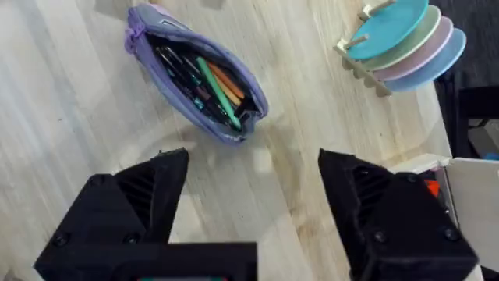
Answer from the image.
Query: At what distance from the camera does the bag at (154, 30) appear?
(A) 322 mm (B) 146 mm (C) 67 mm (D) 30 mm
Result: A
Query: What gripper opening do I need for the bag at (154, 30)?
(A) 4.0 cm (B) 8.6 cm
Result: B
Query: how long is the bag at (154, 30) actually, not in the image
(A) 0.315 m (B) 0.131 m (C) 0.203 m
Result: C
